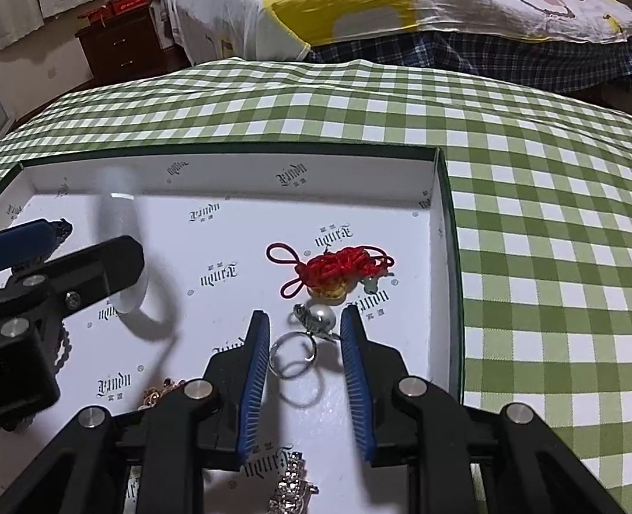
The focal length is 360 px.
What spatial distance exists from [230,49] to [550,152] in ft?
1.817

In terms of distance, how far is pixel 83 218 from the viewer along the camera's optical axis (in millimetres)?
211

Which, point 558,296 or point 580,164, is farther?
point 580,164

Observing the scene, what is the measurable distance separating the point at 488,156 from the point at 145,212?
0.726 ft

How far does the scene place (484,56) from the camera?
506 millimetres

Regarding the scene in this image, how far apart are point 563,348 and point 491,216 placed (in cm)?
8.1

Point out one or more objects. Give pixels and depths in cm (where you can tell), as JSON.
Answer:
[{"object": "silver pearl ring", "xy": [300, 347]}, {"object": "green checked tablecloth", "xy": [578, 242], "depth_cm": 15.8}, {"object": "rhinestone clip", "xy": [286, 510], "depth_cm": 9.3}]

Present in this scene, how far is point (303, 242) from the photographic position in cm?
17.6

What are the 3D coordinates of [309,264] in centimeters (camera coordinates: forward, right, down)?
(15.3, -0.3, 0.3)

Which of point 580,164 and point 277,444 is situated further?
point 580,164

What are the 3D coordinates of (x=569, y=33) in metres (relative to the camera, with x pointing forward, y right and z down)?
(0.531, 0.580, -0.486)

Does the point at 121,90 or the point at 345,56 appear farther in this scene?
the point at 345,56

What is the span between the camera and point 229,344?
145mm

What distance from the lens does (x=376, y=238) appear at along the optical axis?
172 mm

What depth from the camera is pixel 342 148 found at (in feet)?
0.562

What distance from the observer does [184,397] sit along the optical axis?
0.074 m

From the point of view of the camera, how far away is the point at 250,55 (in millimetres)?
423

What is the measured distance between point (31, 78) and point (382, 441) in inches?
108.49
